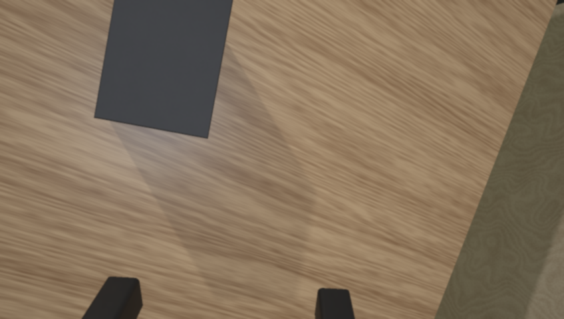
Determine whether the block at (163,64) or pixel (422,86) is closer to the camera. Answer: block at (163,64)
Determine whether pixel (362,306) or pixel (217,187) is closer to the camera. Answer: pixel (217,187)
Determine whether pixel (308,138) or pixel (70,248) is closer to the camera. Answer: pixel (70,248)
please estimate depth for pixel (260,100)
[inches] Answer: 7.9
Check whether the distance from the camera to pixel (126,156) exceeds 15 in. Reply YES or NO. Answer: NO
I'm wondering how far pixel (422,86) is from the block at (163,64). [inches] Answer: 6.8
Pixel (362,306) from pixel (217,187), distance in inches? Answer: 5.1
